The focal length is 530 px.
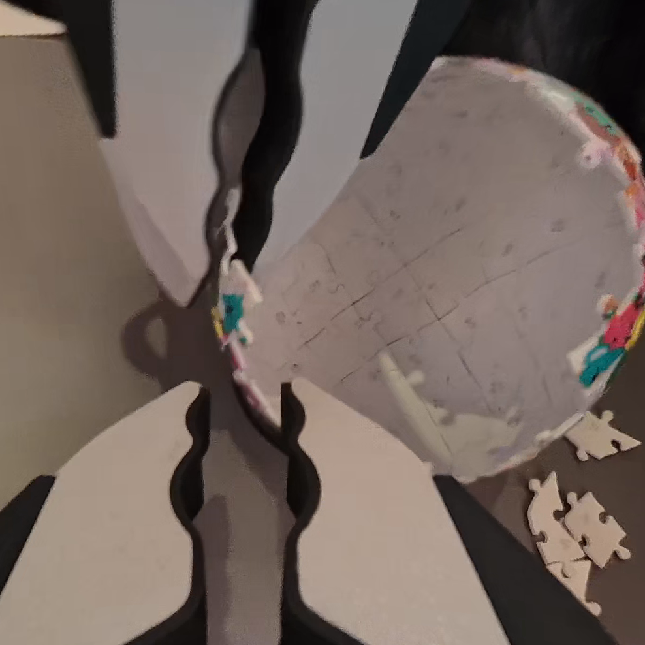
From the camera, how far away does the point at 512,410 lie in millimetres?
148

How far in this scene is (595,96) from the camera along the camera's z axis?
0.371 metres

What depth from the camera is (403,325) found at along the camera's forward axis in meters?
0.155

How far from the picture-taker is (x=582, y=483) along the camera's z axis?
26.7cm

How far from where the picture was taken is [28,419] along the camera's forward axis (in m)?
0.181

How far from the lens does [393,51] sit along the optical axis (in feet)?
0.443

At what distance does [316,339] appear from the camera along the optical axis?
0.160 meters

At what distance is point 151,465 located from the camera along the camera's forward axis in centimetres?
8.9

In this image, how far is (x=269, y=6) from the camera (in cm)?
13.0
